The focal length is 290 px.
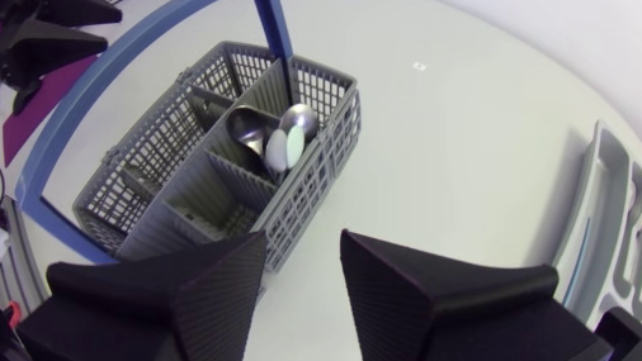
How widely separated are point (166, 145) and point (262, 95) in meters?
0.106

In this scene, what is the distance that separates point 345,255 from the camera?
9.8 centimetres

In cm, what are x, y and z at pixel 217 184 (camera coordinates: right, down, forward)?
(-8.5, 0.4, 22.8)

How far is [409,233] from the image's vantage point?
28.0 cm

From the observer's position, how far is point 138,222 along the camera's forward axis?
0.169 m

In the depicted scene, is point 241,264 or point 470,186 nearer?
point 241,264

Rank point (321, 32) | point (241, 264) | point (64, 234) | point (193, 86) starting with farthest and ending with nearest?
1. point (321, 32)
2. point (193, 86)
3. point (64, 234)
4. point (241, 264)

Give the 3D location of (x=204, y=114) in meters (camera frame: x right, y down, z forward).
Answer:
(-0.112, -0.063, 0.258)

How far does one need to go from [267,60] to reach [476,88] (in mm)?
314

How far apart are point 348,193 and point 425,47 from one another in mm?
300

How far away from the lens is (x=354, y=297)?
0.302ft

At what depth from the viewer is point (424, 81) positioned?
15.03 inches

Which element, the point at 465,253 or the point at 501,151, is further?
the point at 501,151

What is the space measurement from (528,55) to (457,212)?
0.409 metres

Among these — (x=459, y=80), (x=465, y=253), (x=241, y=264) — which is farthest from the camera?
(x=459, y=80)

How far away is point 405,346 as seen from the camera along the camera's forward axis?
54 mm

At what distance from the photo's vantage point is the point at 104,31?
547 mm

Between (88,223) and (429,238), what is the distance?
12.25 inches

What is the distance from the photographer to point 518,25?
0.440 metres

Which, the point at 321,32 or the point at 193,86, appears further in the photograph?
the point at 321,32

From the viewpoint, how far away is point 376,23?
458 mm

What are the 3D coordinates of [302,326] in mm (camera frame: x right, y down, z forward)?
(-15, 135, 241)

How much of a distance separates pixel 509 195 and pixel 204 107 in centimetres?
35.0
